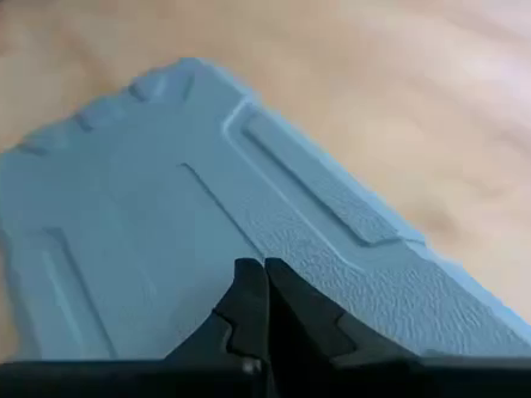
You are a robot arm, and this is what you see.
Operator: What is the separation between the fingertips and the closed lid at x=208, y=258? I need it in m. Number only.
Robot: 0.022
